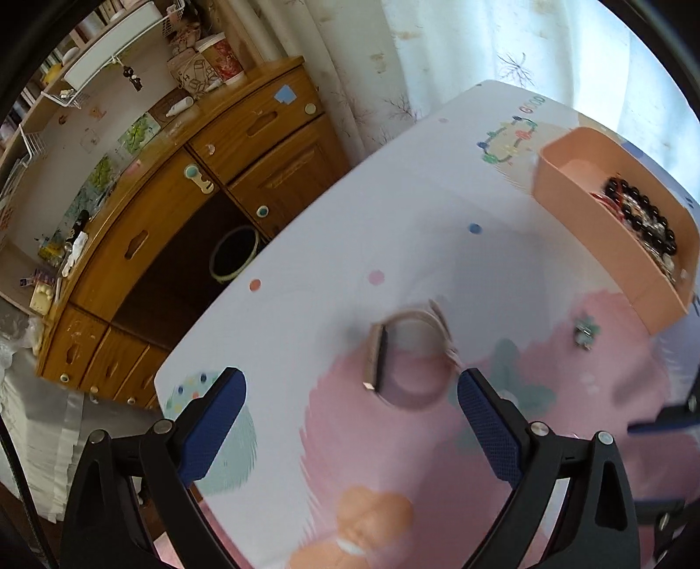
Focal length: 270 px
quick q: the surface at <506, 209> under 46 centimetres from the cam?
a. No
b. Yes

b. Yes

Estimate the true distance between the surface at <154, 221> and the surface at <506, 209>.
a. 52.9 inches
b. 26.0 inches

b. 26.0 inches

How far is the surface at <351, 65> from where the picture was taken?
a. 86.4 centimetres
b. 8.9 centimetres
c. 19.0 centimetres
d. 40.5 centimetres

d. 40.5 centimetres

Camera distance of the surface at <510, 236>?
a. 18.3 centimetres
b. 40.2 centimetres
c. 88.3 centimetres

a. 18.3 centimetres

